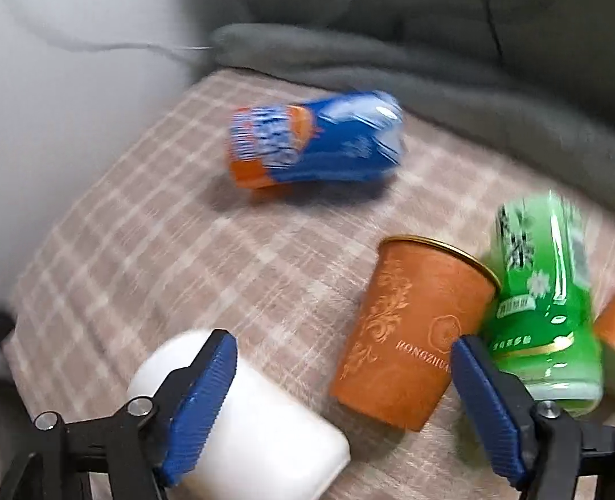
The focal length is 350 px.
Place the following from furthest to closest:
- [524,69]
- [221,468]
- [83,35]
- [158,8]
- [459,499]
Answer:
1. [158,8]
2. [83,35]
3. [524,69]
4. [459,499]
5. [221,468]

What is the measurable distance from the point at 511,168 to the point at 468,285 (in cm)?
15.9

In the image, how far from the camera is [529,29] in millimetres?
190

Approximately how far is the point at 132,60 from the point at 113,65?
2.8 cm

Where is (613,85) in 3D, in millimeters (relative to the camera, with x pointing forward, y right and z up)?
(166, 227, 126)

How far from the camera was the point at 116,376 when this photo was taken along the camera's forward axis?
218 mm

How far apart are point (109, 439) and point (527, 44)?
327 mm

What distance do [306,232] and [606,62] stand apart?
268mm

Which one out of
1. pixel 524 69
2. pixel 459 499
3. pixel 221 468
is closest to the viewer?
pixel 221 468

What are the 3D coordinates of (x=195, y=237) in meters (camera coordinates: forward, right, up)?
(0.267, -0.088, 0.010)

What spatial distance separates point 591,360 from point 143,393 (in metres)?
0.200

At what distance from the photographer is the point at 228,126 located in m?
0.338

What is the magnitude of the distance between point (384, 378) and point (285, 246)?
0.132 m

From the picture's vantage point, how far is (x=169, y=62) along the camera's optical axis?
407 mm

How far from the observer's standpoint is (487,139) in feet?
0.837

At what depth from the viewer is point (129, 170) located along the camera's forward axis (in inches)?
13.31

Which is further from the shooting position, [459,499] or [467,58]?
[467,58]

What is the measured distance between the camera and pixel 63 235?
0.310m

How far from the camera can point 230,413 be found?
0.128 meters

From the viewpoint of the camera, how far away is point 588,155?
0.195m

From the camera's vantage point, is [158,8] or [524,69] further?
[158,8]

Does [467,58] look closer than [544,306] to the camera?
No

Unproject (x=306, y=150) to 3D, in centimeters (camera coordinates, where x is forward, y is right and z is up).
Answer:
(22.8, -0.2, 6.6)
